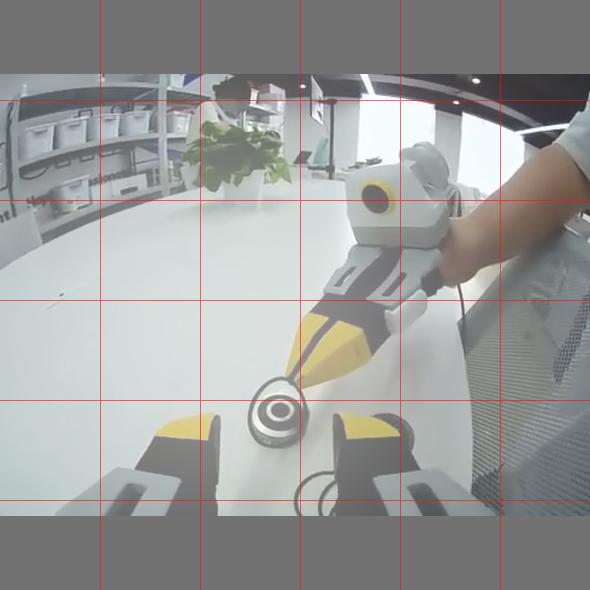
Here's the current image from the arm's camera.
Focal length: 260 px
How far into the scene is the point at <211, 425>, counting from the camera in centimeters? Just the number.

9.2

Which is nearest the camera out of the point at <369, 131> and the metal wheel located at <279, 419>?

metal wheel located at <279, 419>

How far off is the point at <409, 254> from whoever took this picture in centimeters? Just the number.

17.5

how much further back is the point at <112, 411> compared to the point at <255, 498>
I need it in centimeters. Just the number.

3.9

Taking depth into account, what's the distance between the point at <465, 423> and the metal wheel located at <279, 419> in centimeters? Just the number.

16.3

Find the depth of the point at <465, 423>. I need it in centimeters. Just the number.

16.6

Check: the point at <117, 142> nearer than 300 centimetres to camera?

yes

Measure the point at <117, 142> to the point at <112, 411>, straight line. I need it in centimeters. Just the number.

228.1

